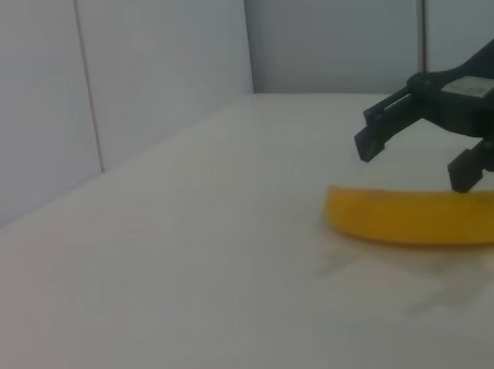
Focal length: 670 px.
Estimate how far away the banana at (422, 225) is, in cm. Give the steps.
Real size ≈ 3.9 cm
Edges: (422, 246), (423, 191)
Size in the image = √((423 - 422)² + (246 - 191)²) = 55 px
Distance from the camera = focal length · real size / size in the image = 670 · 3.9 / 55 = 47.5 cm
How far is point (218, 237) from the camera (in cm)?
53.6
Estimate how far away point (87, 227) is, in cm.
59.6
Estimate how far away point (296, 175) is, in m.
0.648
